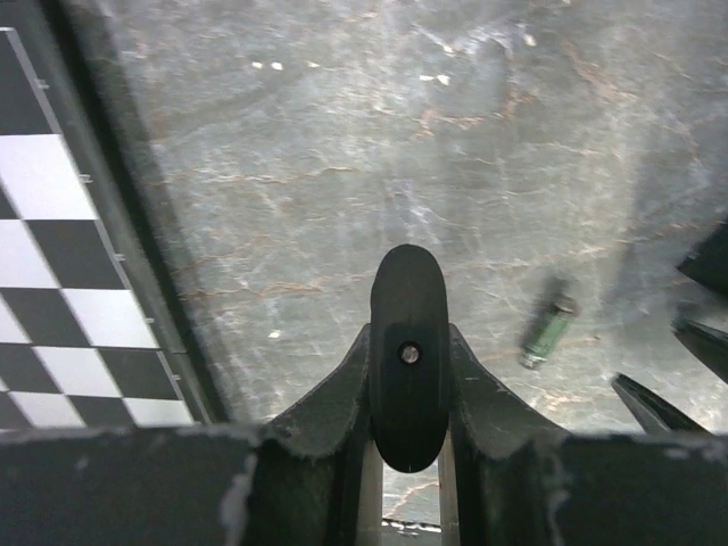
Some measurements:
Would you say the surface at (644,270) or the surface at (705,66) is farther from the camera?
The surface at (644,270) lies farther out.
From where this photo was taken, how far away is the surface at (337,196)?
The surface at (337,196) sits about 20.6 centimetres away.
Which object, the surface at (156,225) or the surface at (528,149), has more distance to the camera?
Probably the surface at (156,225).
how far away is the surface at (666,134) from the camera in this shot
About 16.3 centimetres.
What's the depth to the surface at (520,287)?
That's 21.1 centimetres.
